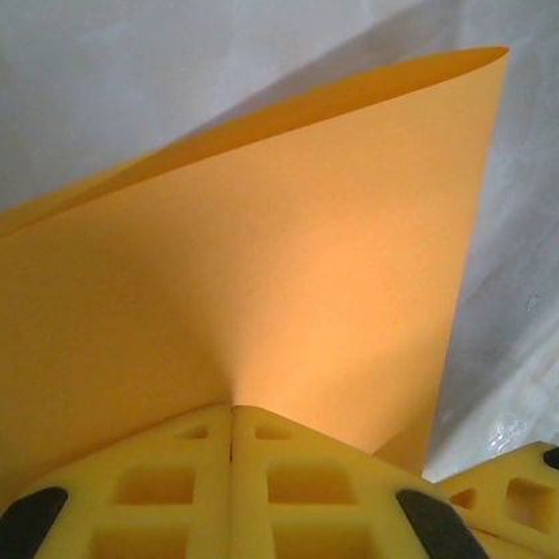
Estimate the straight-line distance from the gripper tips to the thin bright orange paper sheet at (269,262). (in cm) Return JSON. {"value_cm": 3.3}
